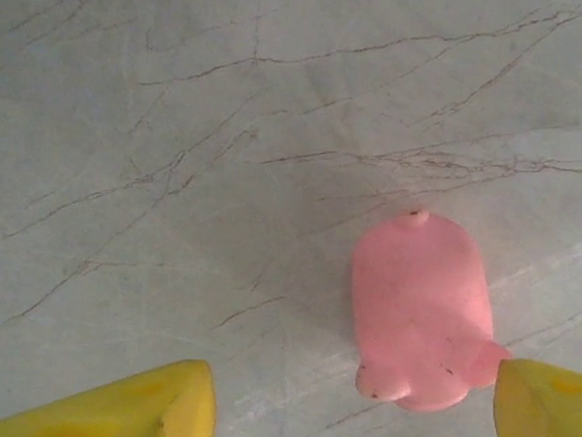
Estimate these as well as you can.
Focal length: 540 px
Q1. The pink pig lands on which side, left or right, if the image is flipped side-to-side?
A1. Left

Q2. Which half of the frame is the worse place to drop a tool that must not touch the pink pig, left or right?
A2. Right

